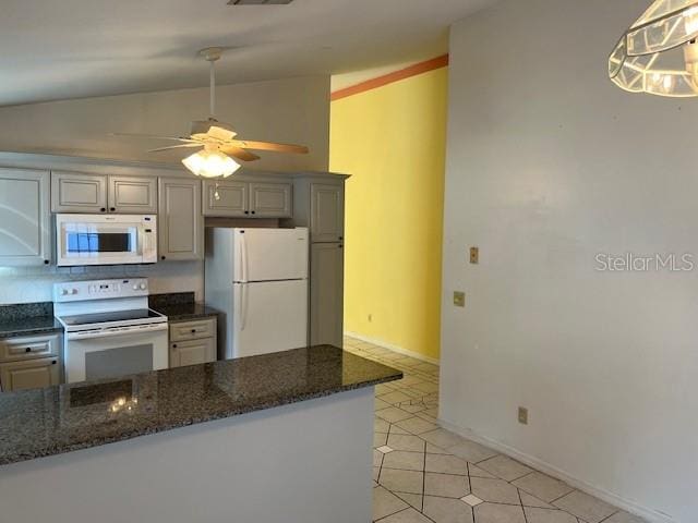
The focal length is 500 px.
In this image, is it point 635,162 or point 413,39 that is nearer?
point 635,162

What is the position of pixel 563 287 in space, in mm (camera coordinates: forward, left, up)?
(3271, -1393, -167)

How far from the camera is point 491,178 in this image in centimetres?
373

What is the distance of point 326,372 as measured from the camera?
227 cm

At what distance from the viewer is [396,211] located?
254 inches

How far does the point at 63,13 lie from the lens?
199 centimetres

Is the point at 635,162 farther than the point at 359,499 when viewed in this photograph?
Yes

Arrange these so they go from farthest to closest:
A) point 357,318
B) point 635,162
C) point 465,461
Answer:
1. point 357,318
2. point 465,461
3. point 635,162

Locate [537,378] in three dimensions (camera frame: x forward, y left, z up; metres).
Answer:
(3.44, -1.29, -0.80)

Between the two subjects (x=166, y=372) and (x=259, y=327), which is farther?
(x=259, y=327)

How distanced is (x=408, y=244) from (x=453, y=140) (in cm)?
241

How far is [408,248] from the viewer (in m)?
6.31

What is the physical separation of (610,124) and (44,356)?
408 cm

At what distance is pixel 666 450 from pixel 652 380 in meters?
0.38

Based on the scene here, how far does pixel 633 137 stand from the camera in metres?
2.88

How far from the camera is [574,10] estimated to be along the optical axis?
3139 millimetres

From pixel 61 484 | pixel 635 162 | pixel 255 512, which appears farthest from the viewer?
pixel 635 162

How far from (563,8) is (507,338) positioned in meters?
2.22

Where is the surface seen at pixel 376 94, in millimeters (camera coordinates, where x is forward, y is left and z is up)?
(6648, -367, 2211)

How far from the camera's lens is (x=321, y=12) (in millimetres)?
2824

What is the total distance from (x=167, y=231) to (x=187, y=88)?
1326 millimetres

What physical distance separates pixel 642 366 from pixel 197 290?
369cm

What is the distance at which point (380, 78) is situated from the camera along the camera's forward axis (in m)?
6.51
